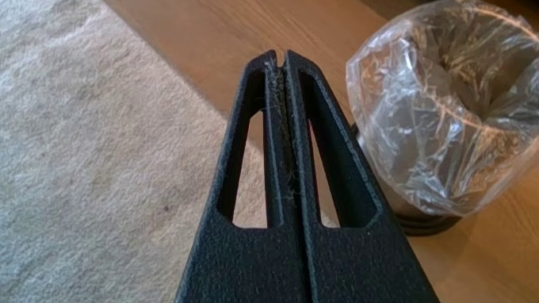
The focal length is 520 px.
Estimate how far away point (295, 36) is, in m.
1.070
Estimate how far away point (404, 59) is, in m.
0.632
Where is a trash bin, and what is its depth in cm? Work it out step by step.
Pixel: (437, 82)
Edges: (416, 7), (514, 180)
Apparent size = √((514 − 416)² + (180 − 7)²) = 199 px
Actual size ≈ 24.5 cm
Depth = focal length × actual size ÷ apparent size = 520 × 24.5 ÷ 199 = 64.0 cm
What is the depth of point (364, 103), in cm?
66.7
